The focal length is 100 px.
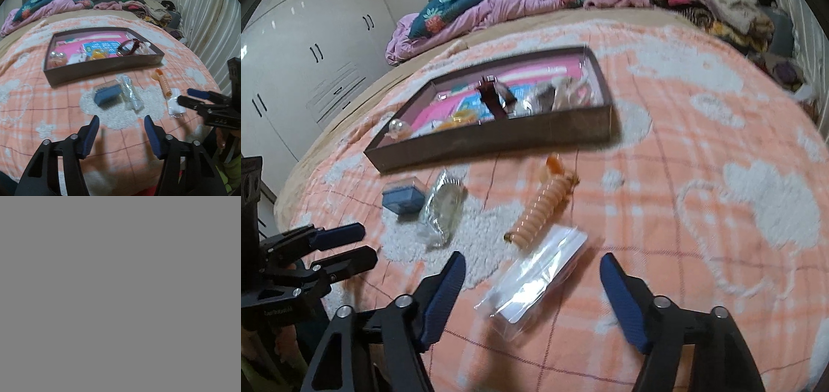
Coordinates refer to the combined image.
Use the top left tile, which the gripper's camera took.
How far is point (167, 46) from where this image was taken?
1.283 feet

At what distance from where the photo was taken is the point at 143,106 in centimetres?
18.6

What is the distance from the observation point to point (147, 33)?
0.476 meters

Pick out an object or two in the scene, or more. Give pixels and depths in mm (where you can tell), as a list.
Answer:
- white card [175, 103]
- shallow brown tray [105, 67]: 192 mm
- clear packet [132, 94]
- pale curtain [215, 31]
- orange spiral clip [164, 84]: 209 mm
- small blue box [107, 93]: 154 mm

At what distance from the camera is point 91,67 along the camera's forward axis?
0.582ft

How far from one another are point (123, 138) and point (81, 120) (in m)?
0.069

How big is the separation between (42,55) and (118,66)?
0.773ft

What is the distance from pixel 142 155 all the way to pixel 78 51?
0.284m

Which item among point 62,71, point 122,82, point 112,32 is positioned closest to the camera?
point 62,71

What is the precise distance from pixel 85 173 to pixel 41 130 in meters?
0.094

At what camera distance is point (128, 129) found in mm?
153

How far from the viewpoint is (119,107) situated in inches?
6.78

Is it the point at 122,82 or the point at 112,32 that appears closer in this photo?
the point at 122,82

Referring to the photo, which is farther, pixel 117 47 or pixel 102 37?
pixel 102 37

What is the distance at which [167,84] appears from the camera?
0.207m

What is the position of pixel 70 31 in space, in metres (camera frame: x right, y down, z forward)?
(-0.177, -0.232, 0.262)

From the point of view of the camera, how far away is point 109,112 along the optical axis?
16.3cm

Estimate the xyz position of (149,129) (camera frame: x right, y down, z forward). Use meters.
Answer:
(0.031, 0.035, 0.102)
